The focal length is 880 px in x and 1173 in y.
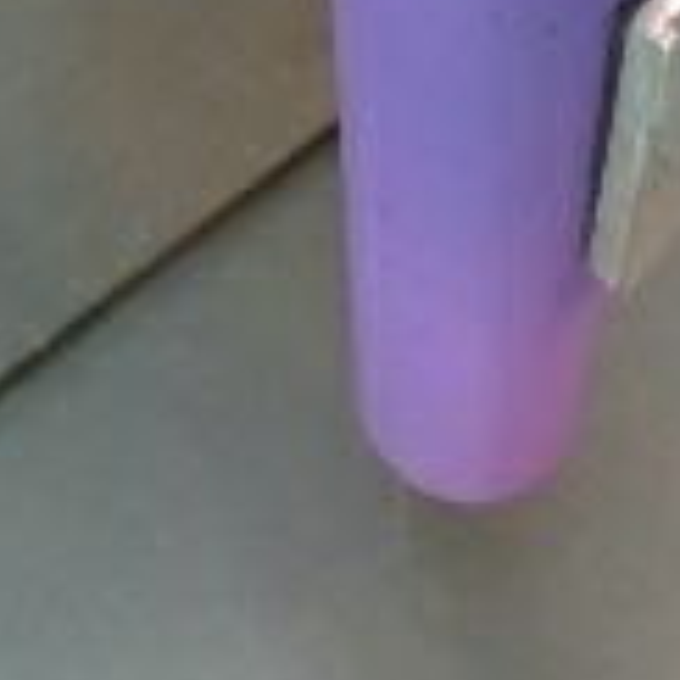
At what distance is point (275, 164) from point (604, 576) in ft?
0.454

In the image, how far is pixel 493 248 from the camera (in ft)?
0.463

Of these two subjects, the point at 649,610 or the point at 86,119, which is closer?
the point at 649,610

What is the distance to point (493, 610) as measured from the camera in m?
0.225

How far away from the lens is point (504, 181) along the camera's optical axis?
5.25 inches

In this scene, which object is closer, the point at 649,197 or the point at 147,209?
the point at 649,197

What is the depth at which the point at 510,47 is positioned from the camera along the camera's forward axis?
4.65 inches

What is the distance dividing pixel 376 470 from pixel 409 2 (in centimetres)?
13.9

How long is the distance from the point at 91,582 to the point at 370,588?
0.072 meters

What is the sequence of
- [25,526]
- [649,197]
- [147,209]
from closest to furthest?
[649,197]
[25,526]
[147,209]

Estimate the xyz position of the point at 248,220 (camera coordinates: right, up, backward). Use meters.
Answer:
(-0.029, 0.029, -0.283)

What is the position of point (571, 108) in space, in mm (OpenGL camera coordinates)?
(35, 26, -128)

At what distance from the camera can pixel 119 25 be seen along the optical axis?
0.257 metres

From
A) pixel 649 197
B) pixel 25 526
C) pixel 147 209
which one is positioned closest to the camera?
pixel 649 197

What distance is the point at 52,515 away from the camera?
245 mm

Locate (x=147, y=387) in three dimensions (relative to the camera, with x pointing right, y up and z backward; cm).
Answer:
(-5.4, -1.0, -26.0)

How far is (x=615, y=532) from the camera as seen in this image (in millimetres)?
231

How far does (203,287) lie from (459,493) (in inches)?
4.49

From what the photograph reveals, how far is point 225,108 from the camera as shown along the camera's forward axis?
0.273m

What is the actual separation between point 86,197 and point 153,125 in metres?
0.025

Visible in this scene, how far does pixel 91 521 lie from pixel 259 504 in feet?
0.144

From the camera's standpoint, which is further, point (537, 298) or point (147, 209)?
point (147, 209)

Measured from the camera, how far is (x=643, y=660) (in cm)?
21.6
